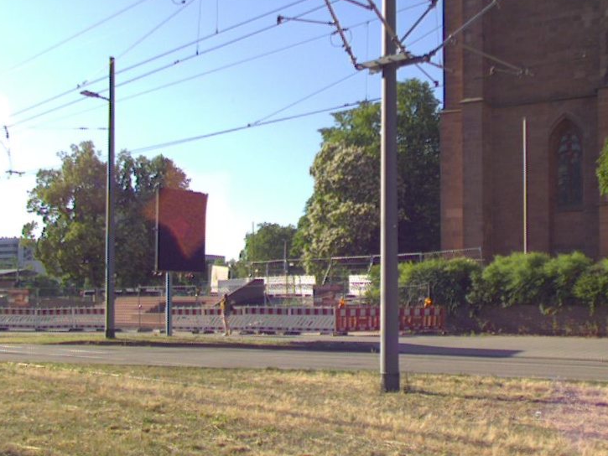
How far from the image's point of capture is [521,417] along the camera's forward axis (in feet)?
35.4

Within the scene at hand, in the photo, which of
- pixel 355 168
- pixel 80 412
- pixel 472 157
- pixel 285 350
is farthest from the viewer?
pixel 355 168

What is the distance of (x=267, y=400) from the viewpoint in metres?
12.7

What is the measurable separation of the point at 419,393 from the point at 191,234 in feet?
65.3

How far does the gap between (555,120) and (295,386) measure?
3329 cm

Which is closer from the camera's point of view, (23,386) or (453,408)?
(453,408)

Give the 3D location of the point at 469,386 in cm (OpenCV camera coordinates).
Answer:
(285, 268, 1445)

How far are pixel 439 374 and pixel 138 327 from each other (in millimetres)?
30579

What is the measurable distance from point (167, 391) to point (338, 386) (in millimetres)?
3128

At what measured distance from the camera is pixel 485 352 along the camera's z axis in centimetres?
2634

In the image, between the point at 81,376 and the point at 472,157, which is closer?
the point at 81,376

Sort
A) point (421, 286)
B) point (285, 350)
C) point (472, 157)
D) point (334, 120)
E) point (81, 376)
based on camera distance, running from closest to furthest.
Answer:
point (81, 376), point (285, 350), point (421, 286), point (472, 157), point (334, 120)

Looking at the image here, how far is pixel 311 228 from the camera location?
62494mm

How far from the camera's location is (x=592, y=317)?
95.9ft

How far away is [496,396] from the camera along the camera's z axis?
13159 millimetres

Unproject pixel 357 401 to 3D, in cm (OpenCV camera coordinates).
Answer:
(79, 251, 1233)

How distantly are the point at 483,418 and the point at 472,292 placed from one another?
22.4m

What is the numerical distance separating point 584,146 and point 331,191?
70.6ft

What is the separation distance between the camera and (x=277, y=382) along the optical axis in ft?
53.1

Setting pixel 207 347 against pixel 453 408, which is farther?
pixel 207 347

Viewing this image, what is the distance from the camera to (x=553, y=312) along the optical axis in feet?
98.9

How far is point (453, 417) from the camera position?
35.0 feet

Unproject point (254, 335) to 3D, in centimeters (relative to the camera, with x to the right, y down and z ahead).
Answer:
(-203, 427, 3380)
